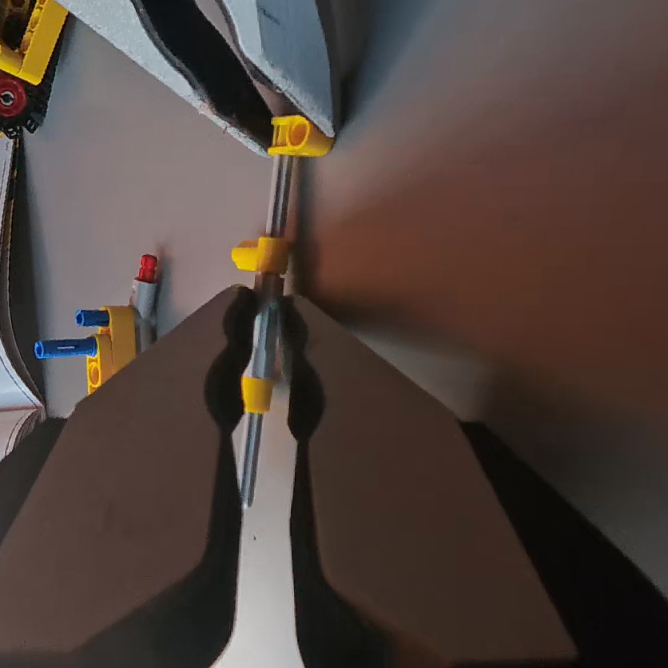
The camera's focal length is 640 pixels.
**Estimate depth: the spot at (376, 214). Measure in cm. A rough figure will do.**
14

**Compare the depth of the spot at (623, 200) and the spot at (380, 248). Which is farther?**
spot at (380, 248)

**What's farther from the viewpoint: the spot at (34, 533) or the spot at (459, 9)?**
spot at (459, 9)

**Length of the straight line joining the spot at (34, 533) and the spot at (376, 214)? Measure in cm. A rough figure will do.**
9

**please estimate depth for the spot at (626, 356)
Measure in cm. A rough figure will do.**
11

